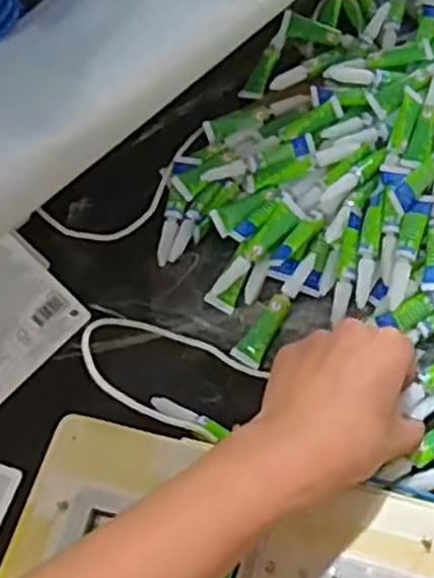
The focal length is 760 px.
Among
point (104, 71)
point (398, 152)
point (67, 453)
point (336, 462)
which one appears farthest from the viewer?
point (398, 152)

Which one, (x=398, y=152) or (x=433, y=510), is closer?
(x=433, y=510)

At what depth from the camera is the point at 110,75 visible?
1.345ft

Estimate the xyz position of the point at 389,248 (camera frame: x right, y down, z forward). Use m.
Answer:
(0.112, -0.026, 0.489)

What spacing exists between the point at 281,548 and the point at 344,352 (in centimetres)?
11.0

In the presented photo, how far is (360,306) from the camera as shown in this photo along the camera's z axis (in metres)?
0.487

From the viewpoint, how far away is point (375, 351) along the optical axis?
0.393 m

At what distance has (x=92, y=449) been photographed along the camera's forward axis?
45.5 cm

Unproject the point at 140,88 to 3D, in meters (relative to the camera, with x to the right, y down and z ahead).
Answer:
(-0.043, -0.111, 0.419)

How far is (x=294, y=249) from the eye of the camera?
503mm

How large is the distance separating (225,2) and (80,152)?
119mm

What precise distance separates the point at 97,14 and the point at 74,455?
24.8cm

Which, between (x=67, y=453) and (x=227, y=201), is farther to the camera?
(x=227, y=201)

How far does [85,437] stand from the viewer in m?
0.457

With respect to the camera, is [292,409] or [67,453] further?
[67,453]

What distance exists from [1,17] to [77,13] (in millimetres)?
40

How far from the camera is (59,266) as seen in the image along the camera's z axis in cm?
55.0

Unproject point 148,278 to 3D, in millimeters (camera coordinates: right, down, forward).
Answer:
(-47, -8, 533)

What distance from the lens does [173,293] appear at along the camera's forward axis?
52.8cm

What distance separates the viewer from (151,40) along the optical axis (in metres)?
0.411

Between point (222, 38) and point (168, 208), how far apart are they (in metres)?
0.144

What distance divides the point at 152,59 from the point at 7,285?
0.666 feet

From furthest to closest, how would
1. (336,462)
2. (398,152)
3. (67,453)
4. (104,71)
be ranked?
(398,152), (67,453), (104,71), (336,462)
